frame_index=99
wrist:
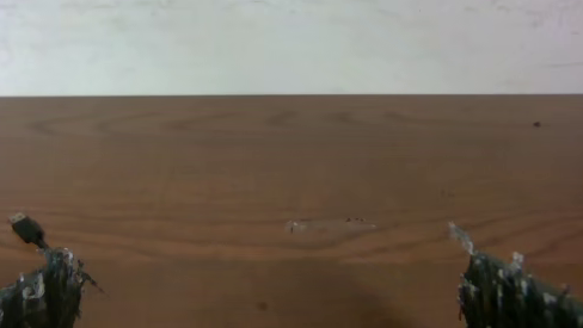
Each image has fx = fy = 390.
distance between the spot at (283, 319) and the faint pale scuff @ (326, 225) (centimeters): 11
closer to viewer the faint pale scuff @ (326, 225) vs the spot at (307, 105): faint pale scuff @ (326, 225)
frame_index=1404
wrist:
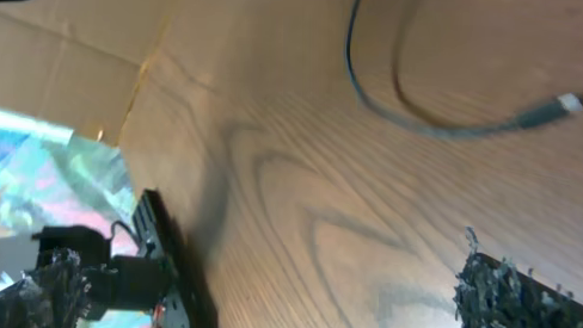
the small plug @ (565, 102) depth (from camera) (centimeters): 21
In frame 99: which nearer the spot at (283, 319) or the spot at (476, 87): spot at (283, 319)
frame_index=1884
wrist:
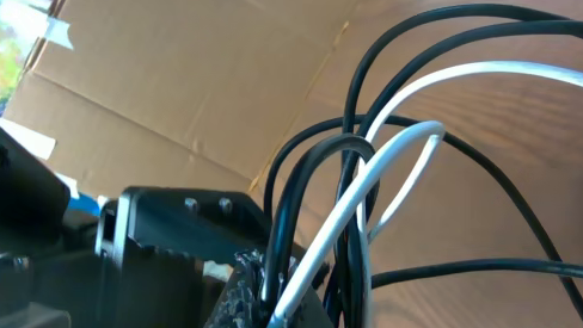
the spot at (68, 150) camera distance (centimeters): 86
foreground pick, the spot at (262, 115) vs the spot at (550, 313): spot at (550, 313)
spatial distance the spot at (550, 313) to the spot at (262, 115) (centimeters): 75
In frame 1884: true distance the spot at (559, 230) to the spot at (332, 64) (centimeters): 68
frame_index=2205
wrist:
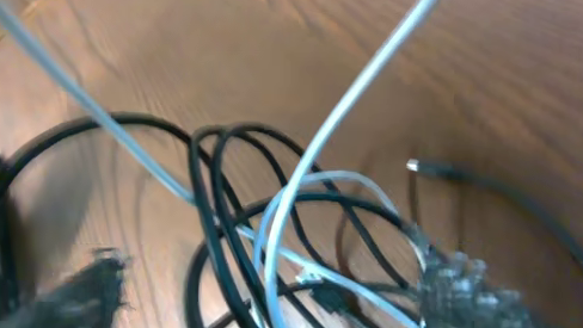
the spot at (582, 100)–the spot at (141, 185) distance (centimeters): 35
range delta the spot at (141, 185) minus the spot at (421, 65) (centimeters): 6
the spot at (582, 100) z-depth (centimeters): 25
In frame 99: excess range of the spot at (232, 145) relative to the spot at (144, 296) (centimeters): 19
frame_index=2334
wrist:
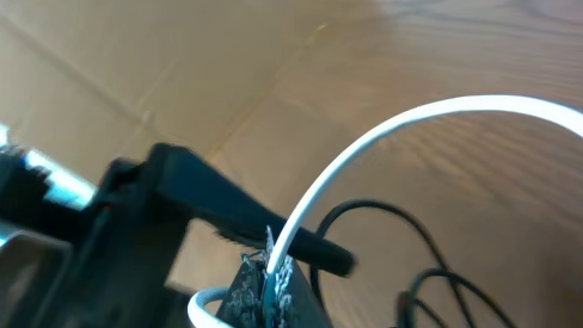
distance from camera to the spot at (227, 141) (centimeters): 95
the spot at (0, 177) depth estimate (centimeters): 9
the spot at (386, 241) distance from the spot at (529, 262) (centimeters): 14
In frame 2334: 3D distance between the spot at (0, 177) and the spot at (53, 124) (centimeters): 86
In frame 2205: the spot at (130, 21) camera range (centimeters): 53
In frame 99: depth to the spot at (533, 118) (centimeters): 57
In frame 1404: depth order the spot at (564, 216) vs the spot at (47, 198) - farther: spot at (47, 198)
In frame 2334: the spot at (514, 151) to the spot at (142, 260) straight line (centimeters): 36
